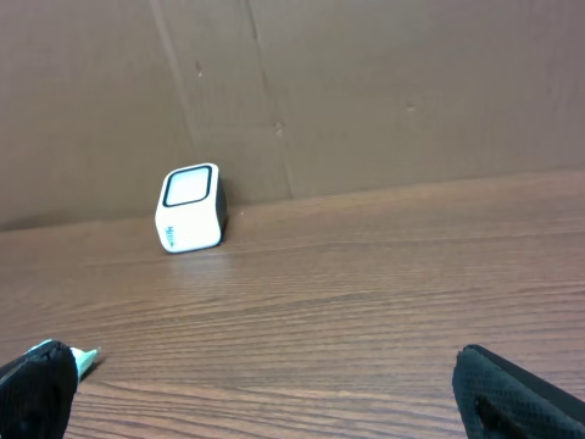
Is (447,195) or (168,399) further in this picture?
(447,195)

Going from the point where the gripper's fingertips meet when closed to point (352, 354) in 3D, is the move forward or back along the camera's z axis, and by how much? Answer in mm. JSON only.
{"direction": "forward", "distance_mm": 242}

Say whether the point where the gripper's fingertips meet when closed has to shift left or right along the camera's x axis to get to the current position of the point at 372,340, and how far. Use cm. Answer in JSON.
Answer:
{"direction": "right", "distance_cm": 7.5}

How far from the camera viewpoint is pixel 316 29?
539 millimetres

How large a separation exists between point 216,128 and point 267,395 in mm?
440

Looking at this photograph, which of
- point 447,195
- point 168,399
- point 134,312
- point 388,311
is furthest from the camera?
point 447,195

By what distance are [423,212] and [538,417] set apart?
0.48 meters

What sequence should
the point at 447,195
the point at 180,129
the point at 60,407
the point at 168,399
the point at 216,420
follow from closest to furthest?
1. the point at 60,407
2. the point at 216,420
3. the point at 168,399
4. the point at 447,195
5. the point at 180,129

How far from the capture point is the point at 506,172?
581 mm

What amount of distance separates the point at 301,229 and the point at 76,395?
0.33 m

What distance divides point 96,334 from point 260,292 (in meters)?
0.19

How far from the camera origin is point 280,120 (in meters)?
0.60

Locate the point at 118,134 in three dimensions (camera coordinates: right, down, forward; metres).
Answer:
(-0.305, -0.148, 0.672)

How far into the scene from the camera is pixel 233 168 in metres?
0.66

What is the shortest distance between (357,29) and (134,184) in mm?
462

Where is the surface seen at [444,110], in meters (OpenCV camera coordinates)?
(0.208, -0.151, 0.558)

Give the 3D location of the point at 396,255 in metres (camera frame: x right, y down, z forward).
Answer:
(0.117, 0.041, 0.455)

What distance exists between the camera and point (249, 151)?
638 millimetres

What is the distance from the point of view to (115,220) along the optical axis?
0.74 meters

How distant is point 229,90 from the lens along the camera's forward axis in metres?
0.60

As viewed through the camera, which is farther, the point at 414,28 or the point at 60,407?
the point at 414,28

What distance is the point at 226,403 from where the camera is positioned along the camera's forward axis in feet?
1.03

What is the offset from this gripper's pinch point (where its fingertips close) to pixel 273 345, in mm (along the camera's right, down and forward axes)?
(-11, 81, 268)

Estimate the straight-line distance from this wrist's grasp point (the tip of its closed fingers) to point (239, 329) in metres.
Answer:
0.31

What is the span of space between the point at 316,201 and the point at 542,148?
32.0 cm

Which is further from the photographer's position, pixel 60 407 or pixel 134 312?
pixel 134 312

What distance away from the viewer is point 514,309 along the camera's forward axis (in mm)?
348
